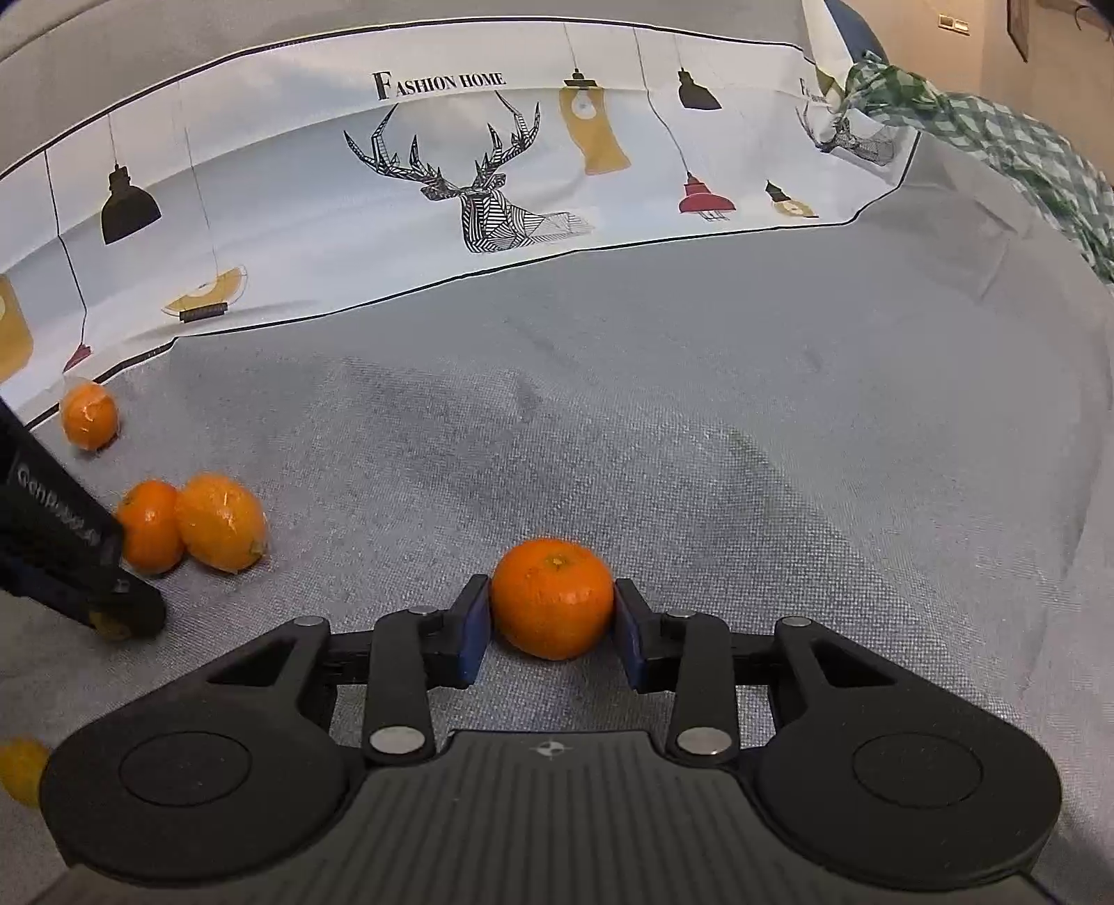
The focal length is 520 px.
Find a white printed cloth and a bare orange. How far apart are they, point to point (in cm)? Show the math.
White printed cloth: at (418, 230), depth ≈ 37.8 cm
Bare orange: at (552, 599), depth ≈ 12.1 cm
Offset across the image ≈ 24.6 cm
Depth offset = 37.8 - 12.1 = 25.7 cm
Total distance = √(offset across the image² + depth offset²) = √(24.6² + 25.7²) = 35.6 cm
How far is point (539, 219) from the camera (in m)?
0.41
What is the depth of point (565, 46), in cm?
40.4
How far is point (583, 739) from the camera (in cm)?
5.9
